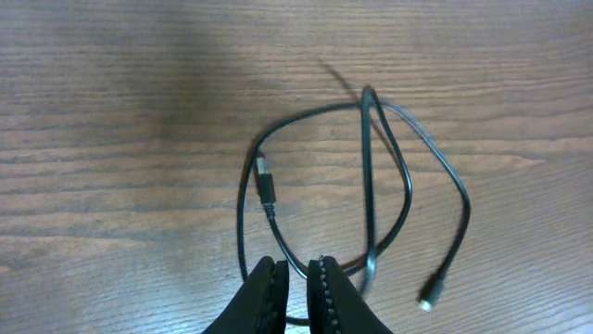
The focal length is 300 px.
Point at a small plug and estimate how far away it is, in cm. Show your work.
Pixel: (433, 288)
Edges: (422, 309), (439, 275)
Apparent size = sqrt((439 - 422)^2 + (309 - 275)^2) = 38 px
Physical size ≈ 3.1 cm
Depth = focal length * physical size / apparent size = 300 * 3.1 / 38 = 24.5 cm
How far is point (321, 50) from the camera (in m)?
0.254
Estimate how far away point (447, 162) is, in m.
0.272
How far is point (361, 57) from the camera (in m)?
0.264
